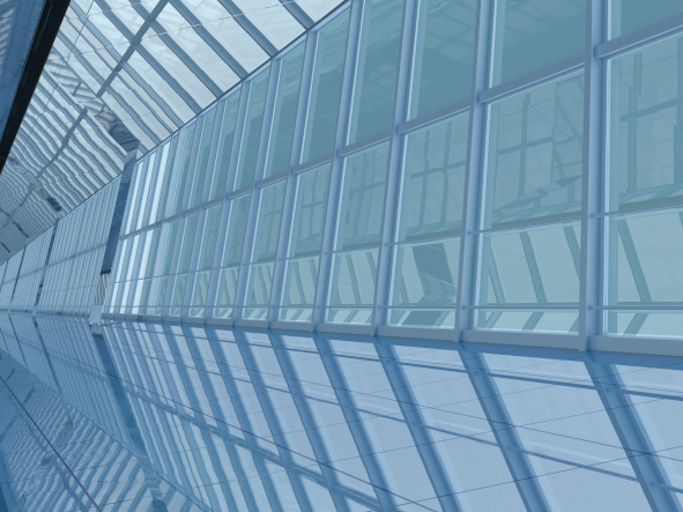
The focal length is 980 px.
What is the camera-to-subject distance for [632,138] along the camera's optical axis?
147 feet

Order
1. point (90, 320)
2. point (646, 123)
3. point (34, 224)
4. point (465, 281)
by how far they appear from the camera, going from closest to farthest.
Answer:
1. point (465, 281)
2. point (90, 320)
3. point (646, 123)
4. point (34, 224)

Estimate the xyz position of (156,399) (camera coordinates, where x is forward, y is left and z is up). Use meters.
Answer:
(8.16, 1.43, -1.05)

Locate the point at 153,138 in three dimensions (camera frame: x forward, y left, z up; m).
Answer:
(25.49, 4.84, 2.88)

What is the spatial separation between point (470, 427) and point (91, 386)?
5.28 metres

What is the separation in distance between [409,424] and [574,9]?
42194mm

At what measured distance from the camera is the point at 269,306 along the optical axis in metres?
15.5

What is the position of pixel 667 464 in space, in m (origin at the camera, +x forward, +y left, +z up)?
(4.19, -1.19, -0.70)

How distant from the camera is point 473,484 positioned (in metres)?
4.20

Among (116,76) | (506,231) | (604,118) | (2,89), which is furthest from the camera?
(506,231)

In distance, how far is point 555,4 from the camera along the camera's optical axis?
145ft

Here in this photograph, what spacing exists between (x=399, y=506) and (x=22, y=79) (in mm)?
10683

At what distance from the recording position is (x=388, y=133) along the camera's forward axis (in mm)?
12266

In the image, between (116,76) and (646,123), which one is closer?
(116,76)

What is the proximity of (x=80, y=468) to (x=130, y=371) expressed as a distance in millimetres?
5483

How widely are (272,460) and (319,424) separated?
919 mm

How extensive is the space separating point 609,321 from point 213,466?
38.8m

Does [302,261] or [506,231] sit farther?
[506,231]

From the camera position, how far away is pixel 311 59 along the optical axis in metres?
16.0

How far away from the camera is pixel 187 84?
1784 centimetres

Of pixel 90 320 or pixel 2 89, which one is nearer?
pixel 2 89

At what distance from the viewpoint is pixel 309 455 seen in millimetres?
5145

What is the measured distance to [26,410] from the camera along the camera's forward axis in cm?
842
